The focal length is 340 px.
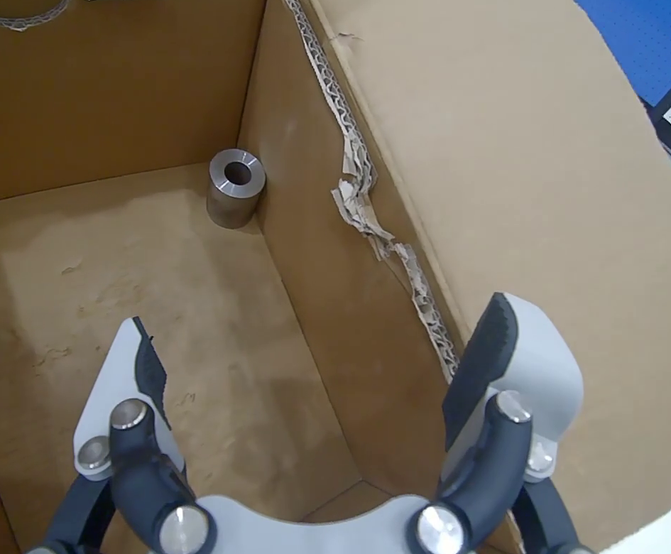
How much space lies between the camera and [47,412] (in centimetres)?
18.6

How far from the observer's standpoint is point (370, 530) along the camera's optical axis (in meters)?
0.060

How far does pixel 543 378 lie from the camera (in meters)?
0.079

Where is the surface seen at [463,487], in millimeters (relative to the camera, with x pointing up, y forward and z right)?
(-41, 66, 24)

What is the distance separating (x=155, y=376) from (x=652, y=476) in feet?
0.669

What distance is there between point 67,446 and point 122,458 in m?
0.170

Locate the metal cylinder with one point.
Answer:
(235, 186)

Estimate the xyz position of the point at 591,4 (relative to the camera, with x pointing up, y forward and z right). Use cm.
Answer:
(140.3, 169.5, 132.0)

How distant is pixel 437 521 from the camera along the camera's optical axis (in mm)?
58

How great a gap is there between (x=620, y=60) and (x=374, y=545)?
2479 mm

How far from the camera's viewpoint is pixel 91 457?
7.5 centimetres

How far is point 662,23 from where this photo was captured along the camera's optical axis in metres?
1.487

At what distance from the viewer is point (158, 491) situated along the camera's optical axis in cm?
6.6

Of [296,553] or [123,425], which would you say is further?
[123,425]

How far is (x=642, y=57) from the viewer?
161.7 centimetres
